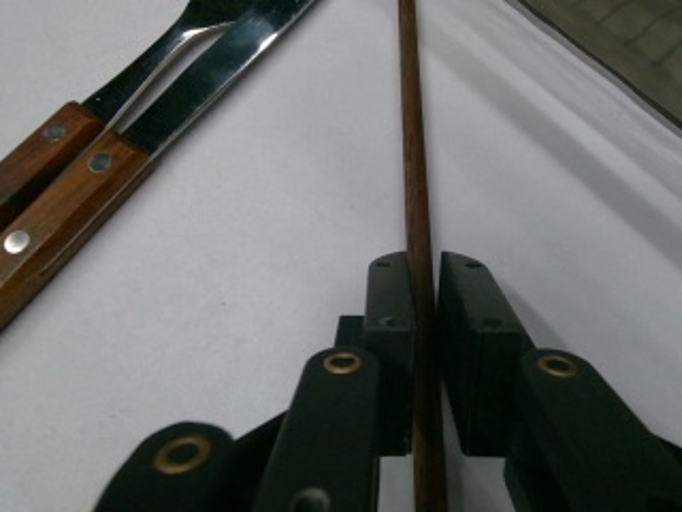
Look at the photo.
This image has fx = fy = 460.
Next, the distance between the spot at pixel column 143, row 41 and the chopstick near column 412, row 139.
3.7 inches.
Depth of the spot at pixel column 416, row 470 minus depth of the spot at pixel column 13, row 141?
-2.4 inches.
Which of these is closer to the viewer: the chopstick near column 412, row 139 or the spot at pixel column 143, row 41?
The chopstick near column 412, row 139.
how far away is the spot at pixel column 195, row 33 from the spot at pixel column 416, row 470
5.4 inches.
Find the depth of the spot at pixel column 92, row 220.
5.0 inches.
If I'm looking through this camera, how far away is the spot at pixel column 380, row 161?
4.9 inches.
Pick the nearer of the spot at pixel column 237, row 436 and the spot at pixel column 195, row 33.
The spot at pixel column 237, row 436.
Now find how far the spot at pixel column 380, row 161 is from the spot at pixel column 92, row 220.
3.0 inches.
